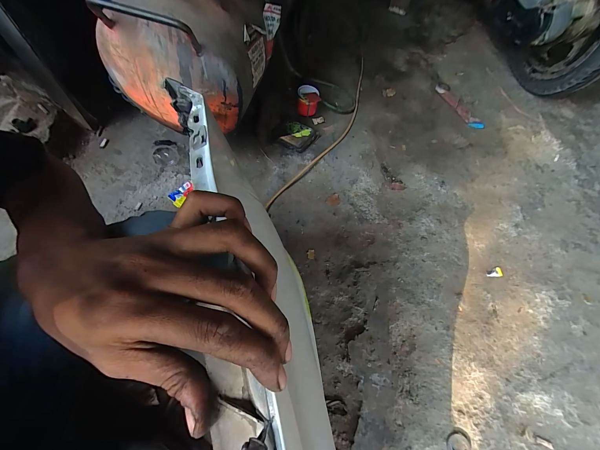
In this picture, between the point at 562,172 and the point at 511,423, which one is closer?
the point at 511,423

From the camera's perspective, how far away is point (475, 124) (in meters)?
0.99

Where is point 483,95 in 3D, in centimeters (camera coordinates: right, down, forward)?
(73.5, -52.0, 104.4)

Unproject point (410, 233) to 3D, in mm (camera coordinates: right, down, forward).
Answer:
(316, 23, 744)

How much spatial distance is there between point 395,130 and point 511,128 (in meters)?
0.45

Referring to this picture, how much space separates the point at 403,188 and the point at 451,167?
0.651 ft

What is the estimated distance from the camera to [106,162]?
2.409 feet

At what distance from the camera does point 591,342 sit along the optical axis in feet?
2.07

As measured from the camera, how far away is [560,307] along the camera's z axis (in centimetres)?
67.1

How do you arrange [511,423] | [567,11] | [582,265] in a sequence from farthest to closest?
1. [567,11]
2. [582,265]
3. [511,423]

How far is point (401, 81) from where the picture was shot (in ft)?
3.51

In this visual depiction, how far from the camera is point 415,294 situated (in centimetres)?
65.9

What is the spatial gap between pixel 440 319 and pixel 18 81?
1.20 m

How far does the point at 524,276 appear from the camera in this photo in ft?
2.37

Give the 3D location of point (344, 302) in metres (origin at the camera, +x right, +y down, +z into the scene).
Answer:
(0.112, 0.193, 0.647)

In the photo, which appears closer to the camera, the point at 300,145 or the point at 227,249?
the point at 227,249

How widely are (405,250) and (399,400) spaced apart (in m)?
0.35

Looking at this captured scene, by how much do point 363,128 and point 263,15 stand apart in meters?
0.47

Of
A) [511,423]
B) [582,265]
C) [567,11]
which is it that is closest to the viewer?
[511,423]

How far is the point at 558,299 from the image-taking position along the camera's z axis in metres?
0.68

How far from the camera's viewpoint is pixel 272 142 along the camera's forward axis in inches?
33.93

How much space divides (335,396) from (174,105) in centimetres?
60.2

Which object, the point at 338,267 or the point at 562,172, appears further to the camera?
the point at 562,172
